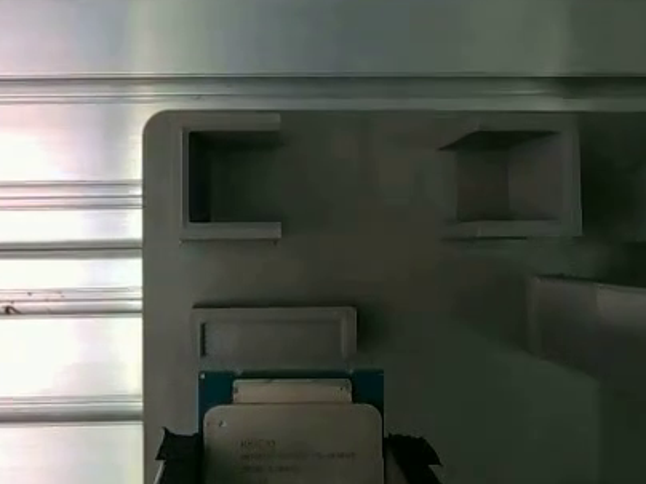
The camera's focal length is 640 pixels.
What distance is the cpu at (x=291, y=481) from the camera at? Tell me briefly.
Close to 15.0 centimetres.
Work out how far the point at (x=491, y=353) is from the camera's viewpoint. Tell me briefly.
The depth is 24.2 centimetres.
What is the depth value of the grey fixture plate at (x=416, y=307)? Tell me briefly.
That's 23.7 centimetres.
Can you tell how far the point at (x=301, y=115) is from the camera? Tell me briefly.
23.1 centimetres.
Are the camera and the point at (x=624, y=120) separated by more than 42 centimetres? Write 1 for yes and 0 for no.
0
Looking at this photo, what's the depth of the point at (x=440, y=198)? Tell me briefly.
It's about 23.8 centimetres away.
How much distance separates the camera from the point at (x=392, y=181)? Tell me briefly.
The point at (x=392, y=181) sits about 23.5 centimetres away.
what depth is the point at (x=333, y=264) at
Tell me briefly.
Close to 23.3 centimetres.
